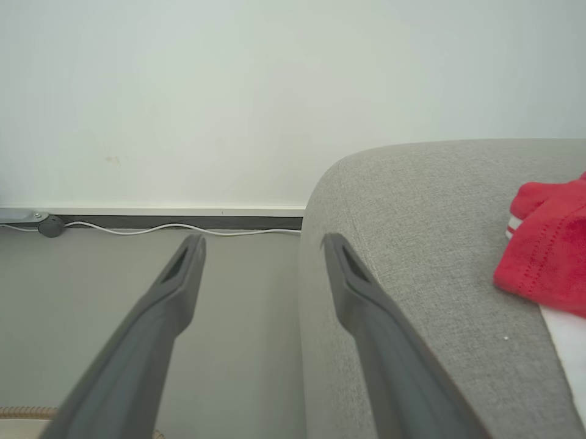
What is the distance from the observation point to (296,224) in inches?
29.79

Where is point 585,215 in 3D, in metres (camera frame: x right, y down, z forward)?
(0.149, -0.002, 0.167)

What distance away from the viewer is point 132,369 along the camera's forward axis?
60 mm

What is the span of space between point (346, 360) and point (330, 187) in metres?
0.215

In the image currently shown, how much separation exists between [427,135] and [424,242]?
47.0cm

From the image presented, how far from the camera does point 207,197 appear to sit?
0.730 meters

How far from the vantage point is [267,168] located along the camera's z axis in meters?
0.682

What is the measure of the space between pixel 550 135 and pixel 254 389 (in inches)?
28.45

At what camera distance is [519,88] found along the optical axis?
580 mm

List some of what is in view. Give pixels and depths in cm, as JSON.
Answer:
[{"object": "large grey fabric seat cushion", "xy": [412, 214], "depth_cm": 26.8}, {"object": "plain white wall", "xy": [229, 92], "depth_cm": 57.6}]

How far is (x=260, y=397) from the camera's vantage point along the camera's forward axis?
457 mm

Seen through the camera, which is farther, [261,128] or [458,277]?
[261,128]

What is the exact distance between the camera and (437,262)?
22.1 cm

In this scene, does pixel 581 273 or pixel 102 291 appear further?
pixel 102 291

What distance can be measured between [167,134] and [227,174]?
0.160 metres

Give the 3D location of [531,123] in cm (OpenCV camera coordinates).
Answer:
(45.2, -18.3, 61.9)

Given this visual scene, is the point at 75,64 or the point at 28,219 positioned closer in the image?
the point at 75,64

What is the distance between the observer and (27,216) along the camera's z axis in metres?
0.710
